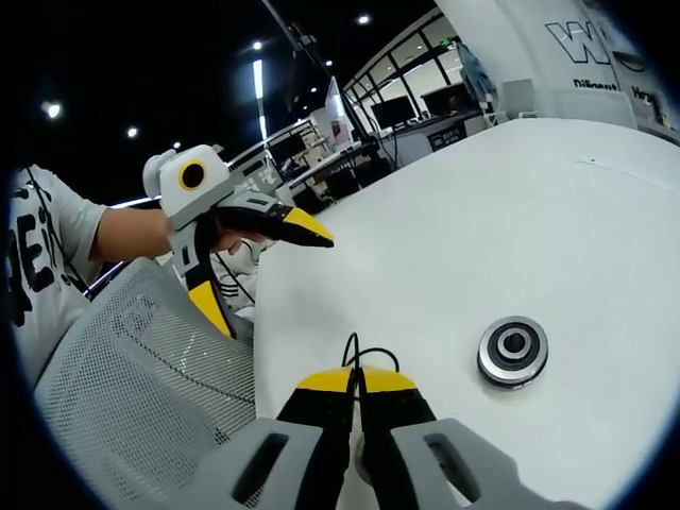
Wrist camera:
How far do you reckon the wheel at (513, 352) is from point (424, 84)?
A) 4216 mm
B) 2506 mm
A
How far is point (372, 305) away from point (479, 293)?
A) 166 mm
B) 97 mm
B
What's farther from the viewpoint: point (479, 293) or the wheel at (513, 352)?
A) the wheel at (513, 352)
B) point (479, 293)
B
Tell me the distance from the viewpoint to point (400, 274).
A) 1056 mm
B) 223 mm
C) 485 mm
B
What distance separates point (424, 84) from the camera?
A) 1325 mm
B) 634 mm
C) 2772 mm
C
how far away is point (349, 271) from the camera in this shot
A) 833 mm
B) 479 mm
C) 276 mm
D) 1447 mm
C
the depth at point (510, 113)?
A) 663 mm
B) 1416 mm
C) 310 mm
B
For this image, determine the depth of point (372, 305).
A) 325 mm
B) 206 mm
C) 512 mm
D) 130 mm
B
